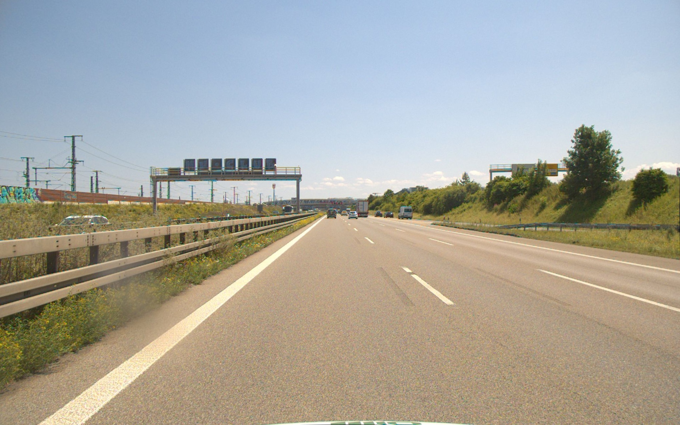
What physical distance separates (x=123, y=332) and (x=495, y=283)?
7.91 metres

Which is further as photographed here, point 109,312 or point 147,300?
point 147,300

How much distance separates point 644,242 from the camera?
25.2 metres

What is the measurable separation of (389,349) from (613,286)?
25.3ft

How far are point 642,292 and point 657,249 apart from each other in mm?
13533

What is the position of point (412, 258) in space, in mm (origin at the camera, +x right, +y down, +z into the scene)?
(2186, 1540, 18717)

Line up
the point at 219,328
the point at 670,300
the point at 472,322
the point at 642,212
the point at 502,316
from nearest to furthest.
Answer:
the point at 219,328
the point at 472,322
the point at 502,316
the point at 670,300
the point at 642,212

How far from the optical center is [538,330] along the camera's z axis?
24.6 feet

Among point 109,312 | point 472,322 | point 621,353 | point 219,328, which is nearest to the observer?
point 621,353

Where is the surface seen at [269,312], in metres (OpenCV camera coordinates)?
(-1.15, 1.49, 8.62)

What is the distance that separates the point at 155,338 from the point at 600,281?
10.2 meters

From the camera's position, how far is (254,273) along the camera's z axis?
13.8m

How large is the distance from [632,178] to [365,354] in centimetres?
5625

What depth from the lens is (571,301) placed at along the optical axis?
10014 millimetres

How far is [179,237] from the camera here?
1430cm

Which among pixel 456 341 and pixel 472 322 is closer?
pixel 456 341

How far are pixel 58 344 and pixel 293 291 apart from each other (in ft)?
18.6

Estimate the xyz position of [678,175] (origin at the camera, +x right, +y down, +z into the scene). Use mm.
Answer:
(31578, -3013, 54296)

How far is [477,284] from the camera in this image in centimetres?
1205

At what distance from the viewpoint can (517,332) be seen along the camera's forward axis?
24.1 feet

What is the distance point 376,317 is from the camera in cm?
818

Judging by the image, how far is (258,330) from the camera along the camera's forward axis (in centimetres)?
730

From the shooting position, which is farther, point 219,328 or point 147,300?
point 147,300
